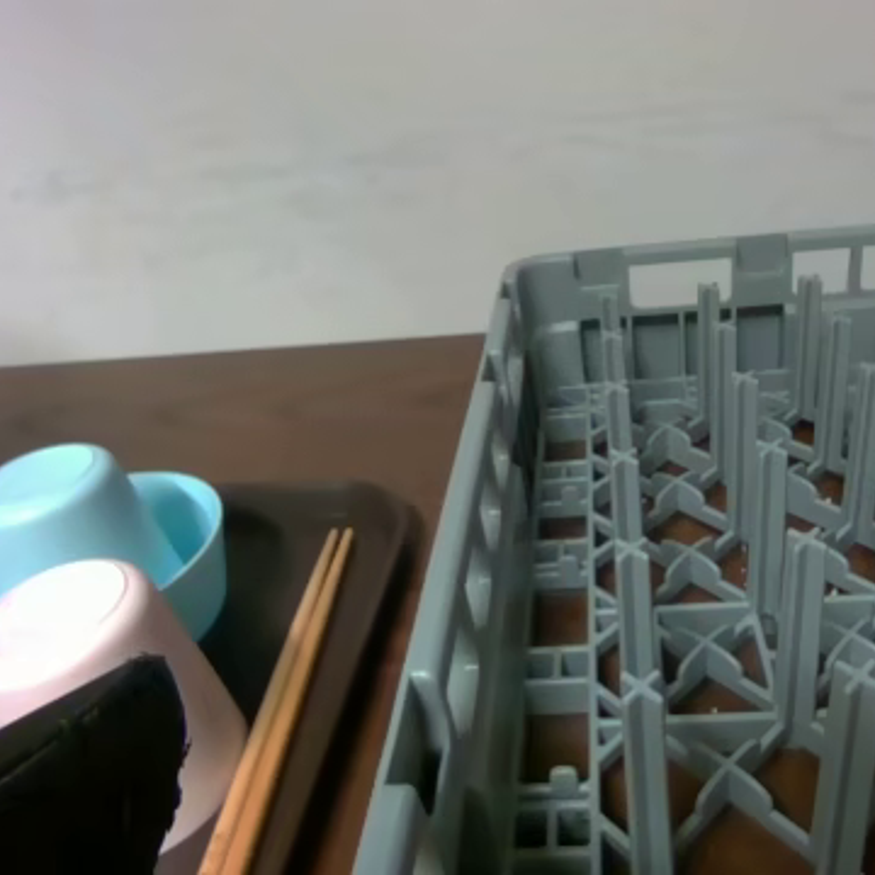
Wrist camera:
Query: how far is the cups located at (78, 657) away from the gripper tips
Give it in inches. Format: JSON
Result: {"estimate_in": 7.8}
